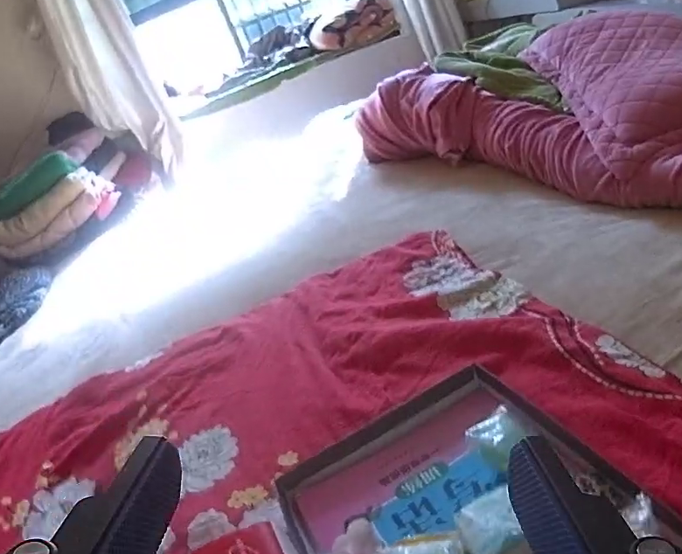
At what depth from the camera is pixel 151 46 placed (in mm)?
3264

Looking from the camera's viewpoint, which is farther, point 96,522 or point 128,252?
point 128,252

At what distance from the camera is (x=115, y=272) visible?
1403 mm

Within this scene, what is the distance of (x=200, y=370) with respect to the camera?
2.475 feet

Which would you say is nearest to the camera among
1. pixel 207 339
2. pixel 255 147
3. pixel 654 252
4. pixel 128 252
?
pixel 654 252

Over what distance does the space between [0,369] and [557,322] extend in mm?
1189

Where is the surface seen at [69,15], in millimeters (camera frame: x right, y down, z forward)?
(-1405, -1370, 2312)

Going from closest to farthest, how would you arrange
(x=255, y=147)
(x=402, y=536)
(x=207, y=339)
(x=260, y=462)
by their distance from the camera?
(x=402, y=536) < (x=260, y=462) < (x=207, y=339) < (x=255, y=147)

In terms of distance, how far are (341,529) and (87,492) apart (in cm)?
38.1

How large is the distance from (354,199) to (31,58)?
2.387 meters

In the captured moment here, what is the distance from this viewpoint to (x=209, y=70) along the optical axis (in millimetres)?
3455

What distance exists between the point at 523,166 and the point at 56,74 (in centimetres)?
263.1

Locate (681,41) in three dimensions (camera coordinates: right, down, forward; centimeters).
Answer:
(63.9, -45.4, 80.3)

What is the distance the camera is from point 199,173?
273.5 centimetres

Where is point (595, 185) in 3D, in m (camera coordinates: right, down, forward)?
(0.385, -0.142, 0.748)

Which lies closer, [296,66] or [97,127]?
[97,127]

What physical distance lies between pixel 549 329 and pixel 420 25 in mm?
2856

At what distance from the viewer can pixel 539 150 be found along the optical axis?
2.849ft

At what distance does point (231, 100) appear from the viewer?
2916mm

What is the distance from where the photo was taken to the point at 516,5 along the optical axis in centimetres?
261.4

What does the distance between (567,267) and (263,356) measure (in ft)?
1.390

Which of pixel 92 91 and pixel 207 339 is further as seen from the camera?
pixel 92 91

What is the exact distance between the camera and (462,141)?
1.070 m
